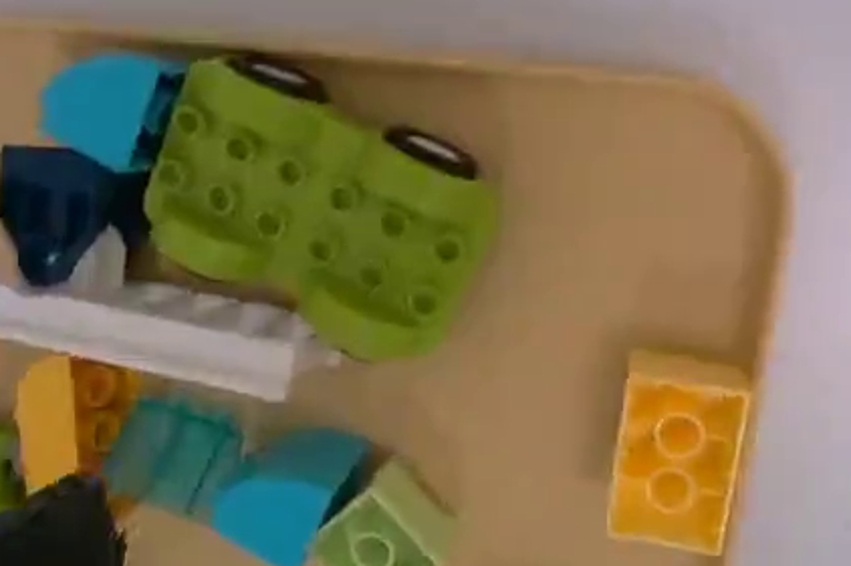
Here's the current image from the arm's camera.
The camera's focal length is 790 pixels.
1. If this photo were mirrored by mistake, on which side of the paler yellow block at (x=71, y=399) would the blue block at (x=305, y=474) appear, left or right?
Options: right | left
left
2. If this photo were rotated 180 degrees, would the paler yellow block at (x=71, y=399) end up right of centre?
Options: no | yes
yes
